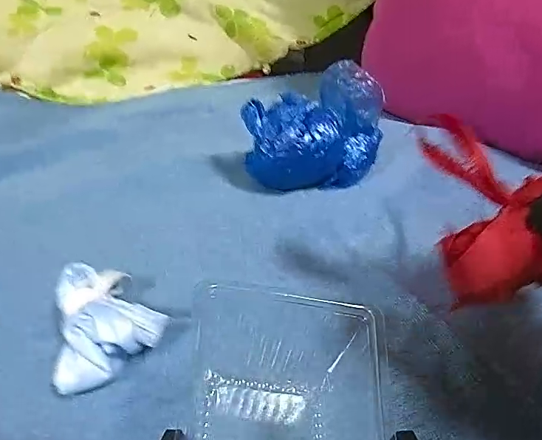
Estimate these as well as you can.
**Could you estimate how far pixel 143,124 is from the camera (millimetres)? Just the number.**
493

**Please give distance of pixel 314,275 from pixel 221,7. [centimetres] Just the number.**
73.7

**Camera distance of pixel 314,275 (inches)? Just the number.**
9.9

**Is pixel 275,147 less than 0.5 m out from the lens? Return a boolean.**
True

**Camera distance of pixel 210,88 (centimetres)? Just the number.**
65.9

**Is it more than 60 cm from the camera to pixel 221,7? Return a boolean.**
True

